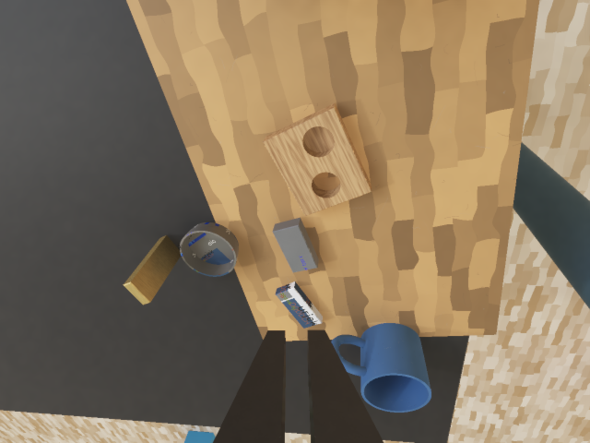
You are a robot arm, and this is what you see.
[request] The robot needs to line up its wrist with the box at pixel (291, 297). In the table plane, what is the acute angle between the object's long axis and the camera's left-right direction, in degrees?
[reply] 58°
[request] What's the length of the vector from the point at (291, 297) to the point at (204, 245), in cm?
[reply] 11.2cm
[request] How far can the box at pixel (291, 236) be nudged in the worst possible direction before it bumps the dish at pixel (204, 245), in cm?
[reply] 4.5cm
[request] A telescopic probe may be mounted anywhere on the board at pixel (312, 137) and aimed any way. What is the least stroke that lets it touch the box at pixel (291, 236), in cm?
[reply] 1.2cm
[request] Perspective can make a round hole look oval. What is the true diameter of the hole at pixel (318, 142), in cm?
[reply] 2.6cm
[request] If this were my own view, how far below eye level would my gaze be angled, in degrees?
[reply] 56°
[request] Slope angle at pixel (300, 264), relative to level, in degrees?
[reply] 0°
